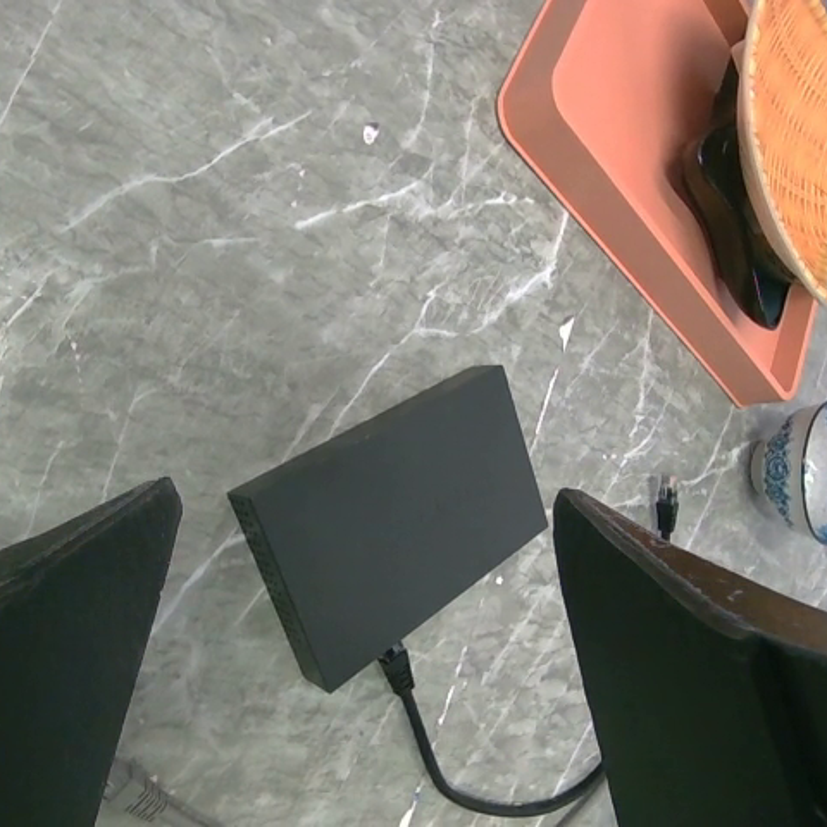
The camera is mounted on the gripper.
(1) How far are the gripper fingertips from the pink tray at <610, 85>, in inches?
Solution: 15.6
